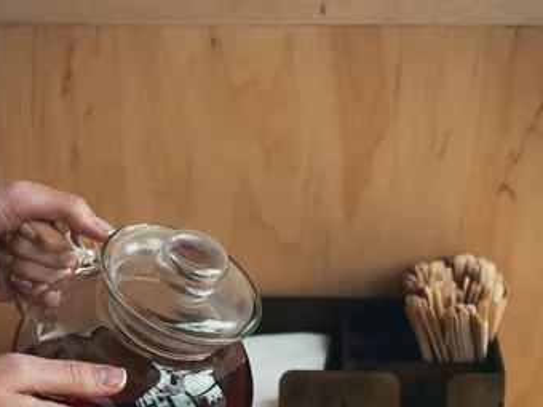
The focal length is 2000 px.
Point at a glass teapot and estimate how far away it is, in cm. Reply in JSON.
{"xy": [160, 339], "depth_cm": 107.8}
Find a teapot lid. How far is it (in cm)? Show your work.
Location: (181, 284)
Edge pixels: (104, 244), (256, 324)
Span in pixels = sqrt((256 - 104)**2 + (324 - 244)**2) = 172 px
Physical span ~ 9.4 cm
Distance from the camera = focal length * physical span / span in pixels = 2000 * 9.4 / 172 = 109.3 cm
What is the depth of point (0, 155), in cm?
147.1
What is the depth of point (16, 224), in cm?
128.9
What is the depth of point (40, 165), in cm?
147.5
